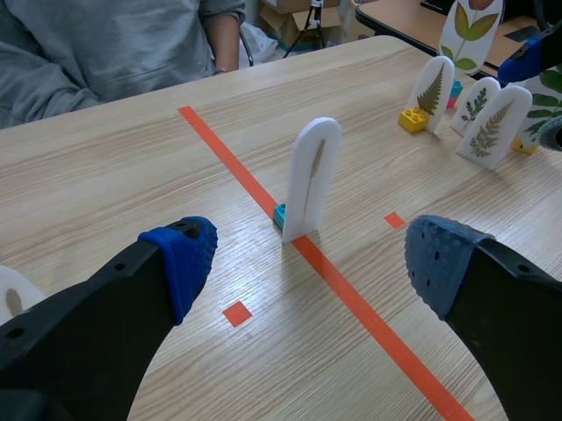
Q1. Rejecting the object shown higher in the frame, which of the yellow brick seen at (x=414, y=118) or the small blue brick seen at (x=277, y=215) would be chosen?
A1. the small blue brick

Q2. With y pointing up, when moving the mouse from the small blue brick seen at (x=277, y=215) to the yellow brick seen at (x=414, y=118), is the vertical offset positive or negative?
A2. positive

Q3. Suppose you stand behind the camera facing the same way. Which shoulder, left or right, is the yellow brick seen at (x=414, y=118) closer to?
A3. right

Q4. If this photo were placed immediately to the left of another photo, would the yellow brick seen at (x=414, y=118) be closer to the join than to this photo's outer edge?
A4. yes

